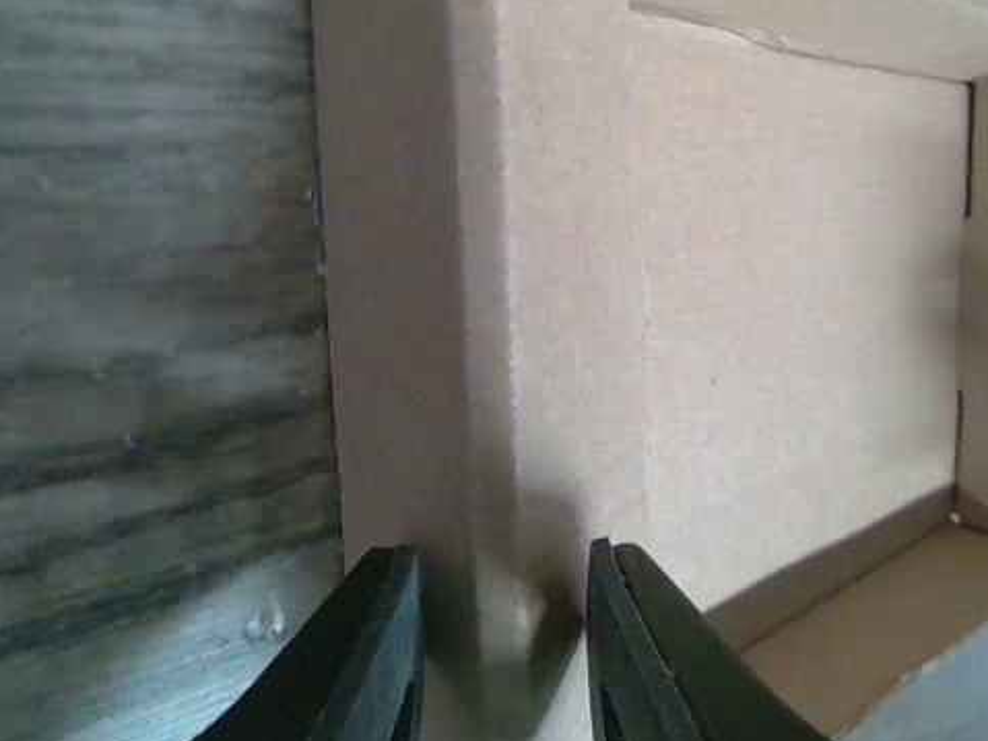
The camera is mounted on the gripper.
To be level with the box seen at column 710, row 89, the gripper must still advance 3 inches.
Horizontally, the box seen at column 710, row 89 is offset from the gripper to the right.
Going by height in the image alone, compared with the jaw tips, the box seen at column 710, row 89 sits higher.
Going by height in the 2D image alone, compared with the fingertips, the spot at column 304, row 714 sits lower.
